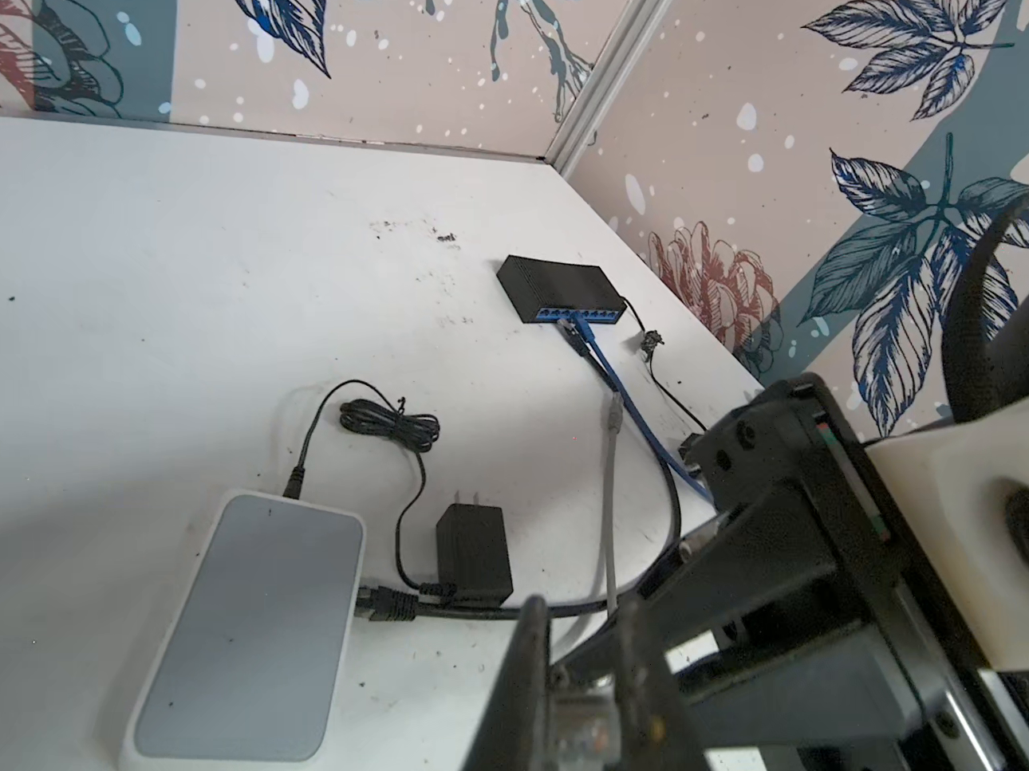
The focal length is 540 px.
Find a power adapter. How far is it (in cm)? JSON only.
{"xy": [468, 530], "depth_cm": 31.2}
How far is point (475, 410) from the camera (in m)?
0.42
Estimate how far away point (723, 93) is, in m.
0.78
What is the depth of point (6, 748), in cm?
18.5
